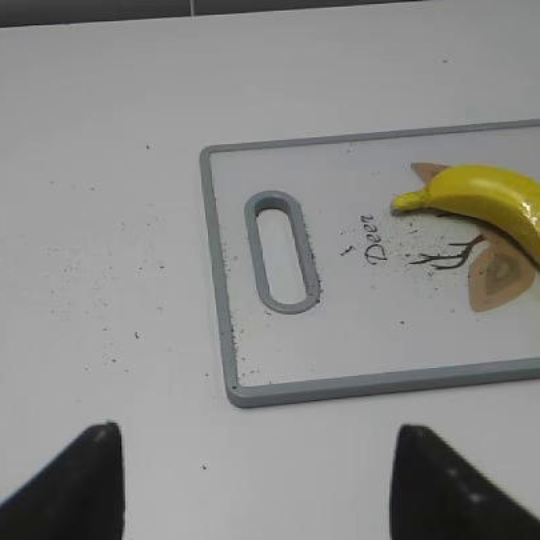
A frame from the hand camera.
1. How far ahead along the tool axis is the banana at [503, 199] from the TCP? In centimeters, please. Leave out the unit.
32.0
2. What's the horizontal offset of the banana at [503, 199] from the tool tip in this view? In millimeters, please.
163 right
